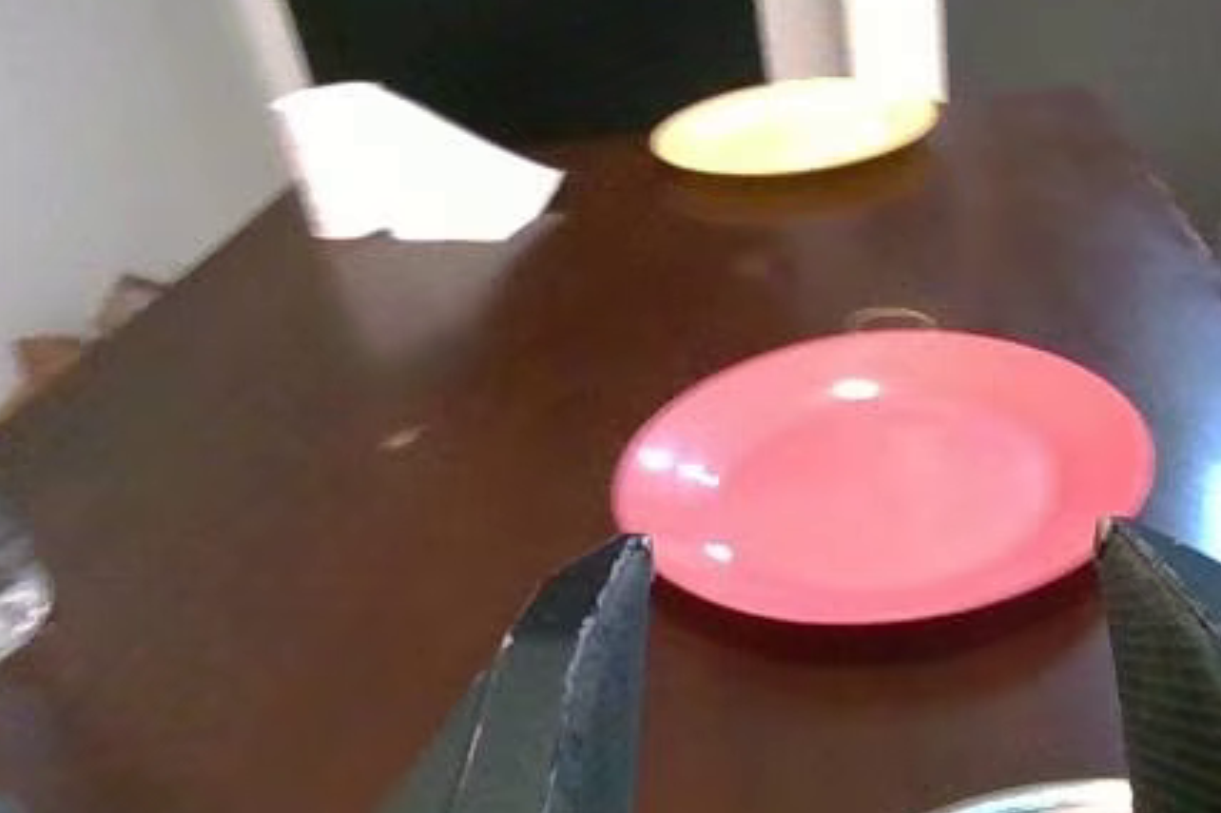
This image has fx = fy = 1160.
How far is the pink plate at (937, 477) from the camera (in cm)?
44.9
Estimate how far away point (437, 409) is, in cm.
57.1
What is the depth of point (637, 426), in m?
0.532
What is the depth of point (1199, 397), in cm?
49.7
